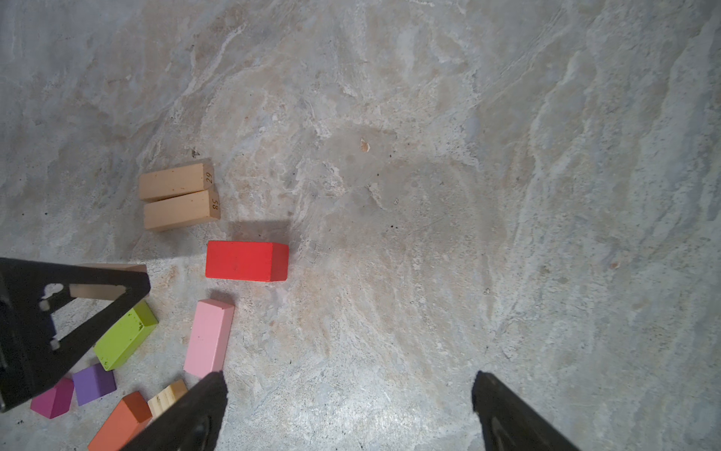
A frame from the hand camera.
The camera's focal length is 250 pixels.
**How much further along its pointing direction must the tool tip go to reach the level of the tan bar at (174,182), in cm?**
Roughly 18.3 centimeters.

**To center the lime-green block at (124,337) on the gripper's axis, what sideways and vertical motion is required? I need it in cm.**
21.5 centimeters left; 9.9 centimeters down.

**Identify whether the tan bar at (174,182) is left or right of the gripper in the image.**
Left.

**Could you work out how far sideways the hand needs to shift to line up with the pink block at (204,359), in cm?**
12.6 centimeters left.

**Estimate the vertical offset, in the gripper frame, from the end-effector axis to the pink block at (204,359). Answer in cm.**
10.1 centimeters down.

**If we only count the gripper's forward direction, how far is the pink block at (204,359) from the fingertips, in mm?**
Roughly 96 millimeters.

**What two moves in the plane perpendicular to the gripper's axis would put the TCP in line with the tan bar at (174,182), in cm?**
16.6 centimeters left; 2.5 centimeters up.

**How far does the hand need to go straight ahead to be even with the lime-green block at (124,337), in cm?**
Roughly 12.0 centimeters.

